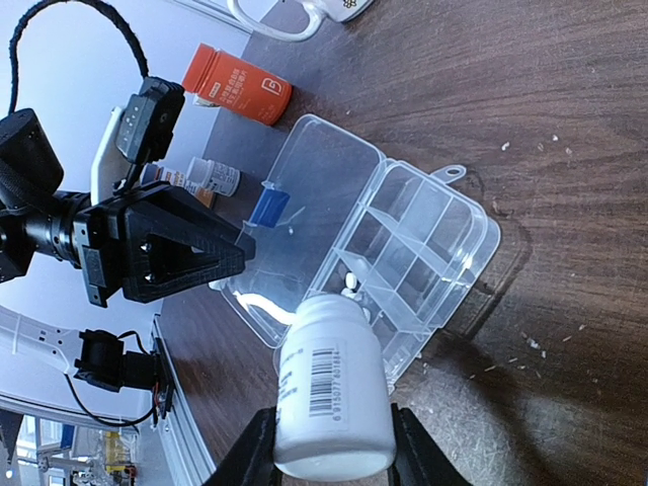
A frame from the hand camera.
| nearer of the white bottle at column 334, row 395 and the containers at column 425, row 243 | white bottle |
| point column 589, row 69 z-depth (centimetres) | 9.2 |
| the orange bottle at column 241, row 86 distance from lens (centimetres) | 29.9 |
